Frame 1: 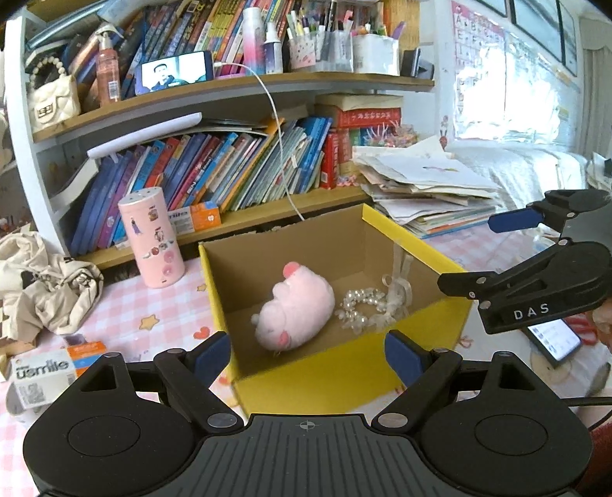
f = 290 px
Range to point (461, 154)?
39.7 inches
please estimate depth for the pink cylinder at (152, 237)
16.6 inches
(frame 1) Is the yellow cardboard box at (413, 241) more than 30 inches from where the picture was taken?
no
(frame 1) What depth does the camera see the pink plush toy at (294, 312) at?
12.2 inches
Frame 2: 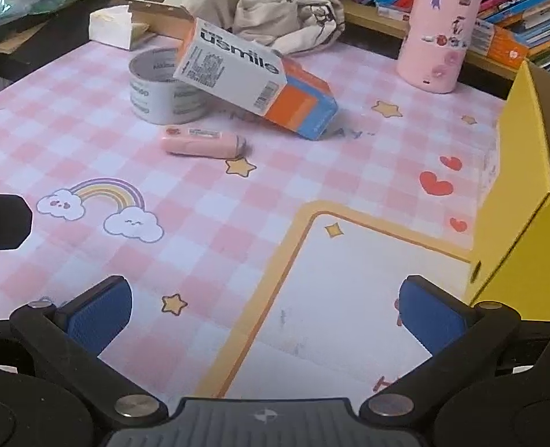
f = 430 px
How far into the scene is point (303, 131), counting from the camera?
15.0 inches
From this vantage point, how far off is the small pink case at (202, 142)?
13.7 inches
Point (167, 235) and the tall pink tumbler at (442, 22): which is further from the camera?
the tall pink tumbler at (442, 22)
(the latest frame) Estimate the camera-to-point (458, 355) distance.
2.8 inches
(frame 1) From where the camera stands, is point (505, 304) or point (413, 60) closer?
point (505, 304)
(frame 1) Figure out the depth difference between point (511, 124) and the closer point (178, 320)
34.1 inches
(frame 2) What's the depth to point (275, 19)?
19.9 inches
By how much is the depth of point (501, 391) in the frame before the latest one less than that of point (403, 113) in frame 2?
15.5 inches
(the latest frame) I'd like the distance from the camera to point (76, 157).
13.2 inches
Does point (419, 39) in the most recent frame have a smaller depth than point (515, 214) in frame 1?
no
